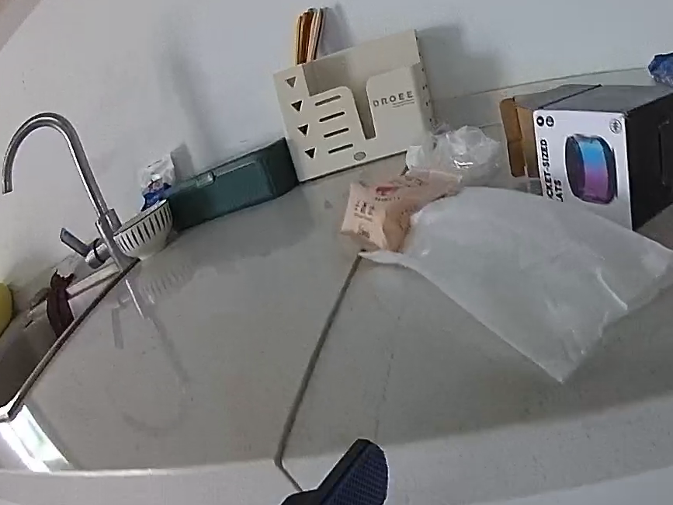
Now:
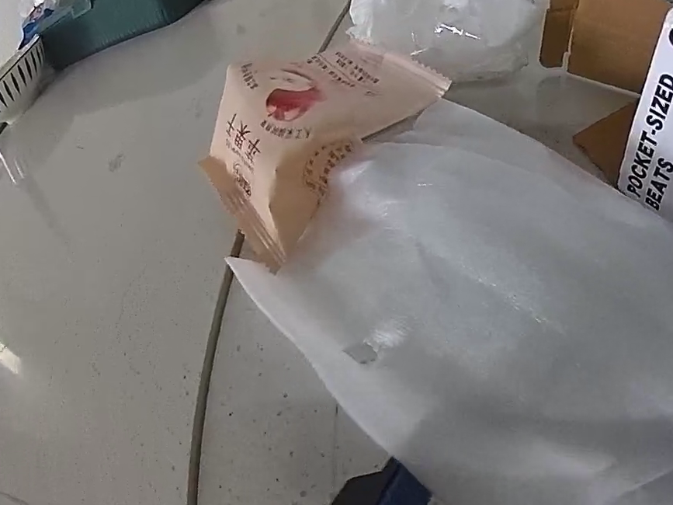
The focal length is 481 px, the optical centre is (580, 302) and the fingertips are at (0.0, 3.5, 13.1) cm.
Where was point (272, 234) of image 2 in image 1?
[378, 243]
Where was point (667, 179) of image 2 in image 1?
[561, 189]
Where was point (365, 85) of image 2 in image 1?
[421, 184]
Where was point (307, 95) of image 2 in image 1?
[394, 187]
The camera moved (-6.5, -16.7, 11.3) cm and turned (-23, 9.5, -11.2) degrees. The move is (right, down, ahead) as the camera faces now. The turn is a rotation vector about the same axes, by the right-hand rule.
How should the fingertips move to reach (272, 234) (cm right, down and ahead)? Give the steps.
Match in image 1: (378, 243)
Lens distortion: large, but it has little effect on this depth
Corrected for the turn = (378, 243) rotated by (23, -9.5, 11.2) degrees = (271, -55)
Parallax in y = -55 - 234 = -289 px
Pixels from centre = -55 - 302 = -357 px
Depth = (focal length * move down - pixels from centre * move ahead) / parallax = (481 * (-16.7) - (-357) * 11.3) / (-289) = (-8032.7 - (-4034.1)) / (-289) = -3998.6 / (-289) = 13.8 cm
Right of the camera ~ -10.5 cm
Down from the camera ~ -2.3 cm
From the fingertips = (right, down, depth) - fingertips = (-10.5, -2.3, 13.8) - (0.0, 3.5, 13.1) = (-10.5, -5.8, 0.7) cm
Would the fingertips close on that exact spot? no
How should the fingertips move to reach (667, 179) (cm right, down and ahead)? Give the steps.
Match in image 1: (561, 189)
Lens distortion: small
Corrected for the turn = (561, 189) rotated by (23, -9.5, 11.2) degrees = (516, -65)
Parallax in y = -65 - 179 = -244 px
Pixels from centre = -65 - 302 = -367 px
Depth = (focal length * move down - pixels from centre * move ahead) / parallax = (481 * (-16.7) - (-367) * 11.3) / (-244) = (-8032.7 - (-4147.1)) / (-244) = -3885.6 / (-244) = 15.9 cm
Right of the camera ~ 3.0 cm
Down from the camera ~ -4.2 cm
From the fingertips = (right, down, depth) - fingertips = (3.0, -4.2, 15.9) - (0.0, 3.5, 13.1) = (3.0, -7.7, 2.8) cm
Would the fingertips close on that exact spot? no
